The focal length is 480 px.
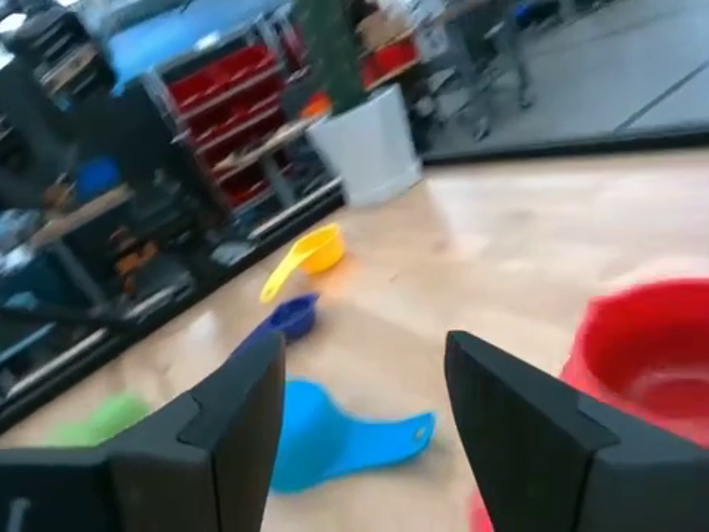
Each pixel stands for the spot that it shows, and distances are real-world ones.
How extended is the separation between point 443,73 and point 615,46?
59.86 inches

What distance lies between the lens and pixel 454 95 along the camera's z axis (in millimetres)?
4002

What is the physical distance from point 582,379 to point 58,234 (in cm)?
280.5

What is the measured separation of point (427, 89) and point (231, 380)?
13.597 feet

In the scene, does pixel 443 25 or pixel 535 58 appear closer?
pixel 443 25

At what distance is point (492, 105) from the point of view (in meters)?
3.865

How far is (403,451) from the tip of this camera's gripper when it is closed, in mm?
189

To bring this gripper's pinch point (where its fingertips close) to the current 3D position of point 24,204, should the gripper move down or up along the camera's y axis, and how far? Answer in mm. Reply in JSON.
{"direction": "up", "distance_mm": 54}

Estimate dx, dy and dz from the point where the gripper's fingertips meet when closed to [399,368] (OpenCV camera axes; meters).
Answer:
(0.031, 0.057, 0.248)

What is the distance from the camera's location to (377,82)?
3.469 metres

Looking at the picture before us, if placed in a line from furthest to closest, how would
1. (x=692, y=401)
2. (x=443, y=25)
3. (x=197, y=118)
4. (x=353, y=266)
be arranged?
1. (x=197, y=118)
2. (x=443, y=25)
3. (x=353, y=266)
4. (x=692, y=401)

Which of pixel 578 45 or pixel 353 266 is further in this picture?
pixel 578 45

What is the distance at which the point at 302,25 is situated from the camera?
0.645 m

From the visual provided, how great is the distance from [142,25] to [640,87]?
12.668 feet

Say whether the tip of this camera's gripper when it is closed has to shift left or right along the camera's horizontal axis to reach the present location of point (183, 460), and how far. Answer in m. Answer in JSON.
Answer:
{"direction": "left", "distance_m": 0.020}

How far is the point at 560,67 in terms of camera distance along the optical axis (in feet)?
14.063

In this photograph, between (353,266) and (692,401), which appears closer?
(692,401)

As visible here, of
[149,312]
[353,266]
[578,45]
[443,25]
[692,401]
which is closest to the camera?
[692,401]

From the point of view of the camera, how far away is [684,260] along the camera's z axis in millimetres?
330

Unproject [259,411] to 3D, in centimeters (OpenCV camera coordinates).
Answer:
(-1.6, 2.4, 7.8)

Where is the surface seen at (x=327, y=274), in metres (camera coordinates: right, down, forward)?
(-0.034, 0.010, 0.574)

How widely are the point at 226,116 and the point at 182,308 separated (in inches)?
137.22

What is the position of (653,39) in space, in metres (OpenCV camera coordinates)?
(2.249, -1.716, 3.784)

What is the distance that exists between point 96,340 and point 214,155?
333.9cm

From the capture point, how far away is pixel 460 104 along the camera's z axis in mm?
4035

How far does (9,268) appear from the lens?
2.274 metres

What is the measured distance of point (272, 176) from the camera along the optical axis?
3457 millimetres
